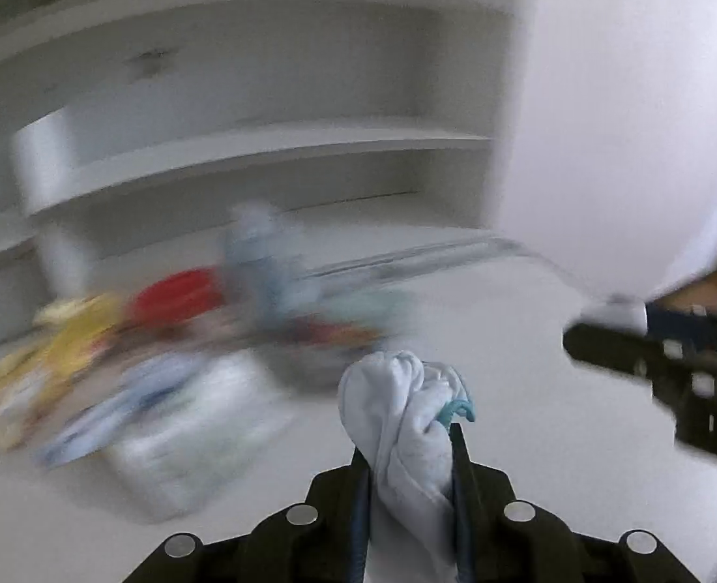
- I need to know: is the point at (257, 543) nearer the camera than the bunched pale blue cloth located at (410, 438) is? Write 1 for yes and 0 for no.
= 1
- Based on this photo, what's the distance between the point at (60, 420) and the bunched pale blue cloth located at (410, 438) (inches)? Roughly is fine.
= 14
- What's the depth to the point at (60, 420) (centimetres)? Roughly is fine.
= 27
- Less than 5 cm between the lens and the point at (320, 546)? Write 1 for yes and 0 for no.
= 0
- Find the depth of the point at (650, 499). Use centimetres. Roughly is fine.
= 23
